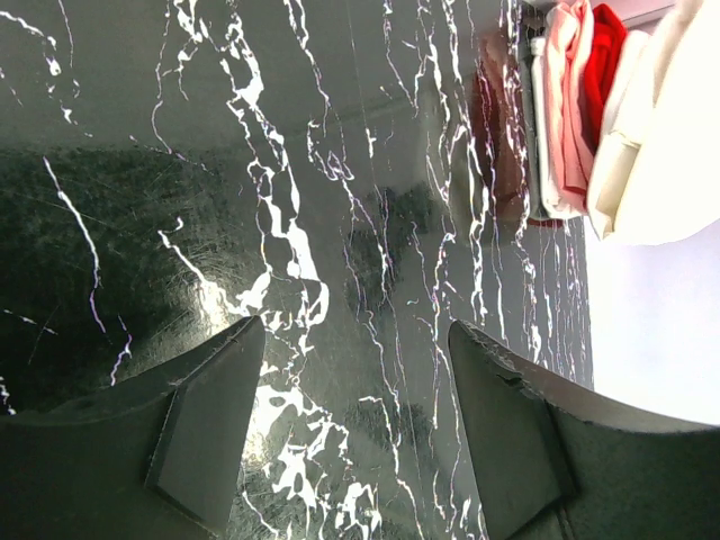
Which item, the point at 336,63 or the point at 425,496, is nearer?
the point at 336,63

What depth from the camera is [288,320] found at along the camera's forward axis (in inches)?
7.85

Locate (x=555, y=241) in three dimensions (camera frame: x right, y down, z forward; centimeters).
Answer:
(23.6, -4.0, 53.3)

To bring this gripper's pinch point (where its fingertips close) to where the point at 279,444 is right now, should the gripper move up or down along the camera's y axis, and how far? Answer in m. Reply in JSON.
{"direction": "down", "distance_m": 0.057}

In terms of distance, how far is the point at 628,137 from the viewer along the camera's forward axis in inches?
16.71

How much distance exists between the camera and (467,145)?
13.55 inches

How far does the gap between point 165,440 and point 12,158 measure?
97 millimetres

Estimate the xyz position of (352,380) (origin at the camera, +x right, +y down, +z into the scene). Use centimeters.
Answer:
(-0.5, 5.7, 23.5)

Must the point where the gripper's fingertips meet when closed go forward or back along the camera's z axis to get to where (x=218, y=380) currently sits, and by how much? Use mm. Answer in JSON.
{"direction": "back", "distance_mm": 44}

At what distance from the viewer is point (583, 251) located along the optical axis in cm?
64.9

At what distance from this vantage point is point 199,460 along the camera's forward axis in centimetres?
9.3

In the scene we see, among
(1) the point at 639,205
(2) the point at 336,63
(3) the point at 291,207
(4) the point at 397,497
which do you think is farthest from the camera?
(1) the point at 639,205

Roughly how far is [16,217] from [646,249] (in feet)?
2.448

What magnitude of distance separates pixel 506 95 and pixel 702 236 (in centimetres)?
41.7

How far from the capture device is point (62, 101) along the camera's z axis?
13.0 cm

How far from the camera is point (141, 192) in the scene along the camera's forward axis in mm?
148

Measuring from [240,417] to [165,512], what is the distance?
0.146 ft

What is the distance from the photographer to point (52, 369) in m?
0.128

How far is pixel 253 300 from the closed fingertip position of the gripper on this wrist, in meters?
0.056

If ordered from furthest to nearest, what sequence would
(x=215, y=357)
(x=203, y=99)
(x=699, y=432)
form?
(x=203, y=99) → (x=215, y=357) → (x=699, y=432)

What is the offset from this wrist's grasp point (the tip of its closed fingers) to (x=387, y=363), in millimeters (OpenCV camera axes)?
(17, 34, 110)

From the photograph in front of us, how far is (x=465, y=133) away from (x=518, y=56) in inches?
6.32

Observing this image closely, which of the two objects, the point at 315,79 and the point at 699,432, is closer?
the point at 699,432

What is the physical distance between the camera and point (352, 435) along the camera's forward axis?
0.769 ft

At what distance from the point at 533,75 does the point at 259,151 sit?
390 millimetres

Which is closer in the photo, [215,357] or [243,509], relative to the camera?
[215,357]

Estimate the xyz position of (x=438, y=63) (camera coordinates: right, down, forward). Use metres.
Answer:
(0.054, -0.148, 0.307)
